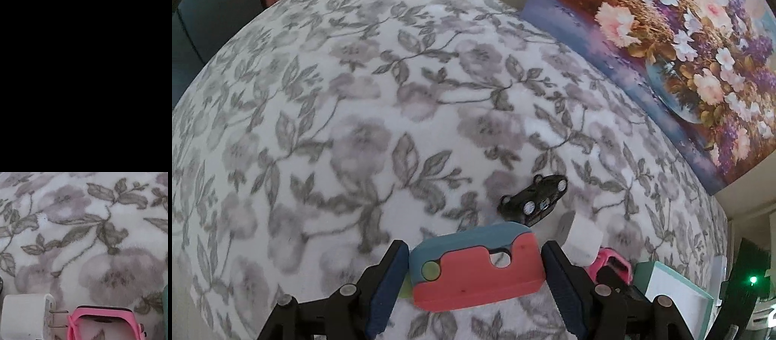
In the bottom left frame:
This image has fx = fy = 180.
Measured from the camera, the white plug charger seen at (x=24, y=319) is 13.2 cm away.
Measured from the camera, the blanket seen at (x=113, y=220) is 19.0 cm away.
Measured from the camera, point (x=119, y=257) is 16.7 cm away.
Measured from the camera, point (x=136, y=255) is 16.4 cm away.
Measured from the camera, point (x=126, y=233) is 17.8 cm away.
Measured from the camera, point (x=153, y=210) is 18.6 cm away.
